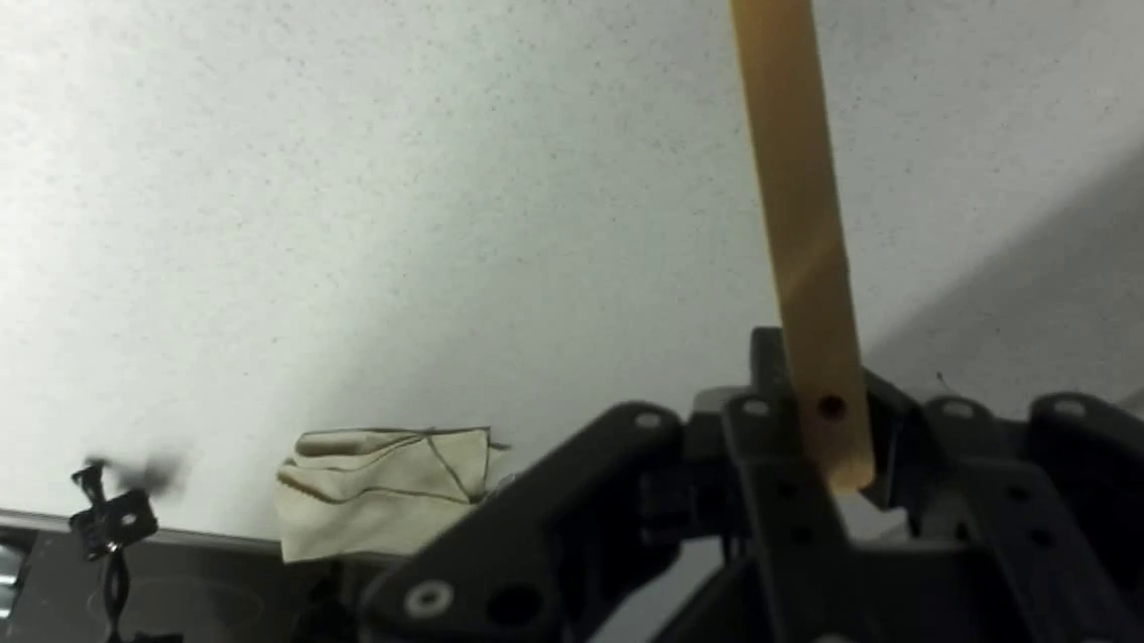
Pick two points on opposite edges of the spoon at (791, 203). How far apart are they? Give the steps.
Real size ≈ 1.2 cm
Endpoints: (762, 208), (839, 197)
Apparent size = sqrt((839 - 762)^2 + (208 - 197)^2) = 78 px
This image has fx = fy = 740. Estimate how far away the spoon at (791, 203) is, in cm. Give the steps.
Distance = focal length * real size / apparent size = 740 * 1.2 / 78 = 11.4 cm
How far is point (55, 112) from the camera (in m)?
0.32
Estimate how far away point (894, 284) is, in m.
0.48
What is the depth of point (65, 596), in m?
0.65
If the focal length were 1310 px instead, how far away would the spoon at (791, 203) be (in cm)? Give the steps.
Distance = focal length * real size / apparent size = 1310 * 1.2 / 78 = 20.2 cm
